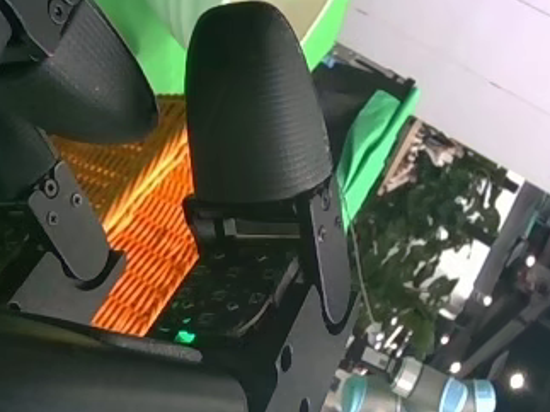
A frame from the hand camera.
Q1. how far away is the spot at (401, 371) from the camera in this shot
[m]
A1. The depth is 1.233 m.

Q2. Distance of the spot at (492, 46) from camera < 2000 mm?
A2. no

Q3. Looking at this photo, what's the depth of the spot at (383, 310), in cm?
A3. The camera is 440.3 cm from the spot at (383, 310).

